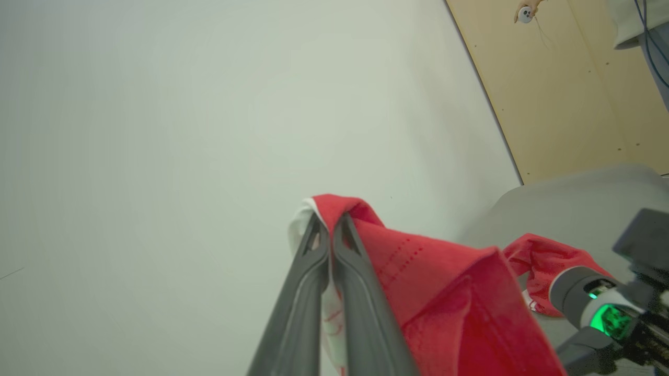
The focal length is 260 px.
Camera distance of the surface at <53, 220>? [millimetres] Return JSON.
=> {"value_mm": 452}
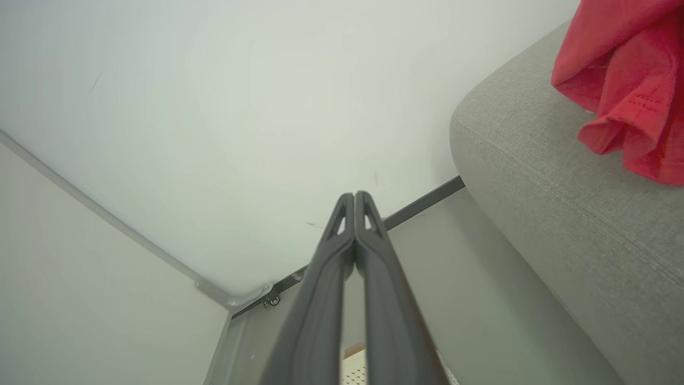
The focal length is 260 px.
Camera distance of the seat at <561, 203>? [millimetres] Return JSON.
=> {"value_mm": 262}
